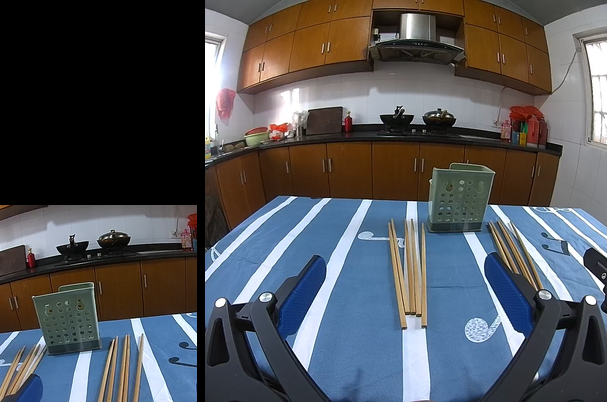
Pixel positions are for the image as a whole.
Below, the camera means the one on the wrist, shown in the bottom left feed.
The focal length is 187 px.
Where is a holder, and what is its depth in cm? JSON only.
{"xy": [69, 320], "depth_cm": 38.9}
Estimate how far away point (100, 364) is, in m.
0.37
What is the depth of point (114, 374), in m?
0.33
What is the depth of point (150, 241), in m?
1.96
